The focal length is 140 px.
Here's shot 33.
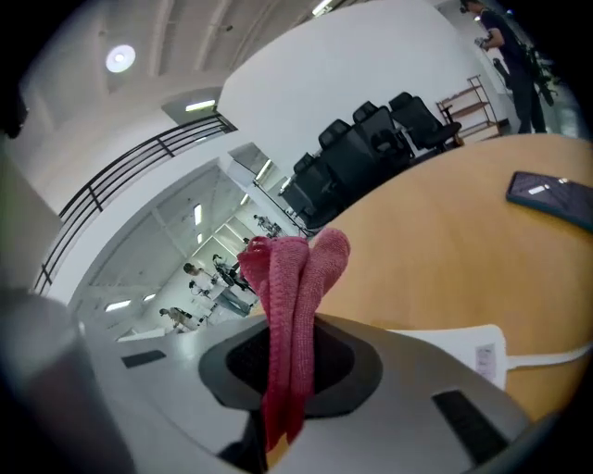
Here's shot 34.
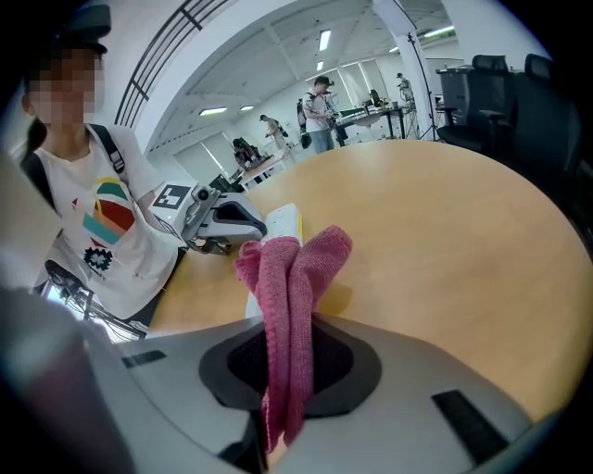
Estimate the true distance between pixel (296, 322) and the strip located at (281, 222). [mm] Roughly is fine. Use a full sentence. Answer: The distance from pixel (296, 322) to the strip located at (281, 222) is 154 mm.
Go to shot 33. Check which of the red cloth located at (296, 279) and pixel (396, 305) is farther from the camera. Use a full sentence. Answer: As for the red cloth located at (296, 279) and pixel (396, 305), the farther away is pixel (396, 305).
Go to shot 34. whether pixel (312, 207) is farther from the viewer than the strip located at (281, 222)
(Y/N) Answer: Y
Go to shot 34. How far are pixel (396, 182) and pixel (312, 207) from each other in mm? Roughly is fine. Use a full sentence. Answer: In the real scene, pixel (396, 182) and pixel (312, 207) are separated by 149 mm, point to point.
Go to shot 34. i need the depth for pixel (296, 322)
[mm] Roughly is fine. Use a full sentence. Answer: Pixel (296, 322) lies at roughly 79 mm from the camera.
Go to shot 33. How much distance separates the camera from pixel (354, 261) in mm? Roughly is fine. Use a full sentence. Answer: The depth at pixel (354, 261) is 262 mm.
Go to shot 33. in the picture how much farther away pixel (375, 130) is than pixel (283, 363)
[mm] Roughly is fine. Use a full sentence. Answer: Compared with pixel (283, 363), pixel (375, 130) is farther from the lens by 1220 mm.
